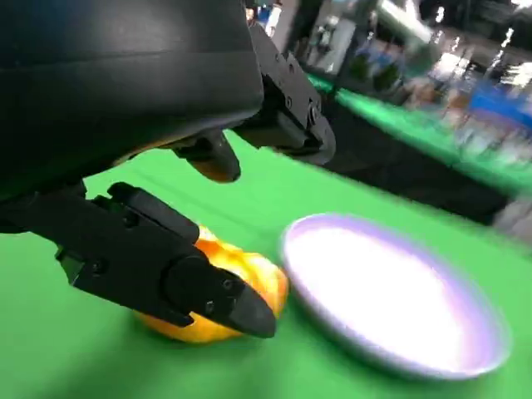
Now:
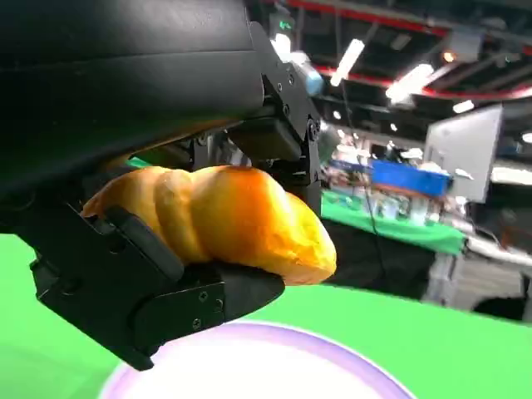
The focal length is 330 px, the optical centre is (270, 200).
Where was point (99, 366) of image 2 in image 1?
[266, 228]
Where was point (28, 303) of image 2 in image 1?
[200, 179]
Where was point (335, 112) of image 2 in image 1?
[440, 8]
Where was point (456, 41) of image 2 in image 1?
out of view
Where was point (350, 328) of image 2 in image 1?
[429, 240]
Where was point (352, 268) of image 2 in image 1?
[428, 190]
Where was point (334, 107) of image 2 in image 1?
[441, 2]
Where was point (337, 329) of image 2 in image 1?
[419, 238]
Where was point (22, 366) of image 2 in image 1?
[220, 221]
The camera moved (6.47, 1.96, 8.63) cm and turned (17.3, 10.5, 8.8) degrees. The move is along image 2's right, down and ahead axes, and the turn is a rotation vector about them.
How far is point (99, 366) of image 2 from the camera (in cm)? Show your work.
Match in image 1: (266, 228)
Lens distortion: small
Without the rotation = (266, 228) rotated by (-17.3, -10.5, -8.8) degrees = (215, 341)
Disparity in x = 215 - 99 = 116 px
Pixels from centre = 215 - 270 = -55 px
Depth = (focal length * move right - pixels from centre * move ahead) / disparity = (330 * 6.47 - (-55) * 8.63) / 116 = (2135.1 - (-474.65)) / 116 = 2609.75 / 116 = 22.5 cm
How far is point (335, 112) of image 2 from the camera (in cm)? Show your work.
Match in image 1: (440, 8)
Lens distortion: small
Without the rotation = (440, 8) rotated by (-17.3, -10.5, -8.8) degrees = (336, 117)
Disparity in y = 117 - 112 = 5 px, too small to triangulate
Depth ≈ 572.5 cm
